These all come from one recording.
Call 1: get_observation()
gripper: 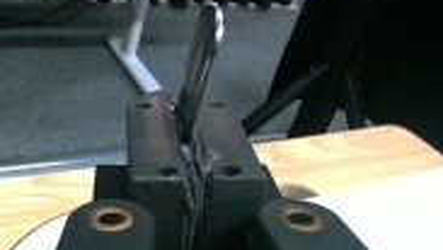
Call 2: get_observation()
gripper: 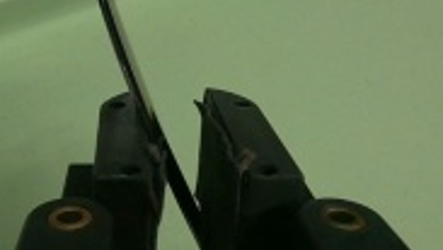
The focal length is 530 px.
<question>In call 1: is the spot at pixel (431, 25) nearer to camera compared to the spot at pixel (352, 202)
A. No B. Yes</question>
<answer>A</answer>
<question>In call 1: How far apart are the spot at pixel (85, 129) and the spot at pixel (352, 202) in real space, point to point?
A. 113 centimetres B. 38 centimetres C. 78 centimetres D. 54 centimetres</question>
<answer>A</answer>
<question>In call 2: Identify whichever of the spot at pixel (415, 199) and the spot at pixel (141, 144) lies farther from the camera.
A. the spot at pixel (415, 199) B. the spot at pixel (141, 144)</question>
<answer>A</answer>
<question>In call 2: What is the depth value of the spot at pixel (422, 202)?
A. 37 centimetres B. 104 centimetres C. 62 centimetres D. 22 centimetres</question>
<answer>D</answer>
